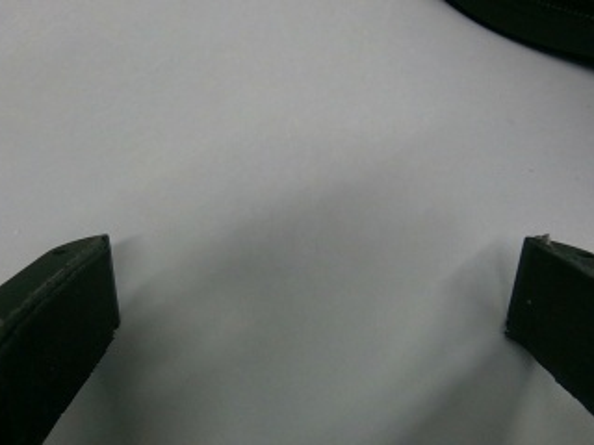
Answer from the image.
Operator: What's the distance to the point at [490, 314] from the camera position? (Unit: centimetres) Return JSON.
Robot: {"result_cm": 11.5}
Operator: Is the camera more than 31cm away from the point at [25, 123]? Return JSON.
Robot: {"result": false}
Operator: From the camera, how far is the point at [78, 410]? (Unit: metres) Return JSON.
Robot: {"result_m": 0.090}
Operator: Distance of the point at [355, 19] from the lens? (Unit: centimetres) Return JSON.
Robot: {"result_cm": 15.9}
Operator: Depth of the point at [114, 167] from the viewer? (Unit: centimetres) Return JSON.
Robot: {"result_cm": 13.2}
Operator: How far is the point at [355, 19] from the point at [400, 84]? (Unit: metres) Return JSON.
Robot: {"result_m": 0.034}
